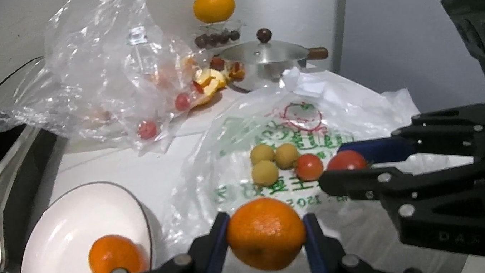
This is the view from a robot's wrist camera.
Q1. What is the distance between the orange located at (265,233) and the steel pot lid located at (267,50), measured point to point in mm? Format: JSON
A1. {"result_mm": 348}

Q2. Find the true width of the orange located at (265,233). Answer in mm. Format: JSON
A2. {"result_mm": 39}

Q3. Please compare the cherry tomato located at (308,165) and the steel pot lid and say which is nearer to the camera. Format: JSON
A3. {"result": "cherry tomato"}

Q4. From the camera, how far is the orange located at (265,233) in mm? Format: JSON
A4. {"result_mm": 101}

Q5. Quick check: how far is the white plate located at (96,210) from the cherry tomato located at (308,165) in mm? Format: JSON
A5. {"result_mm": 225}

